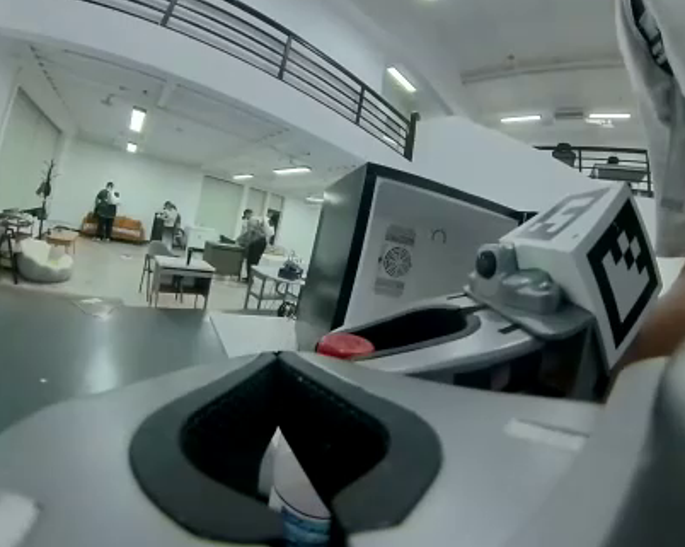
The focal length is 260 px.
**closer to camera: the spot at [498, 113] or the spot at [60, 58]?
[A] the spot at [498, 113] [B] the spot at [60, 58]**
B

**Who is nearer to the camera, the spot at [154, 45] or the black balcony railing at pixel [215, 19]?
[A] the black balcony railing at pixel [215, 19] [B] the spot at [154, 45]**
B

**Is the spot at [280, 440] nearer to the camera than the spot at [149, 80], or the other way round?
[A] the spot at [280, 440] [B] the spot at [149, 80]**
A

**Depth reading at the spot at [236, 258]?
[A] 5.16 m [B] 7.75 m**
A

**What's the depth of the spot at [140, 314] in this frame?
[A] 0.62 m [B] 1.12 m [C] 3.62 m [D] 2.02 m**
D

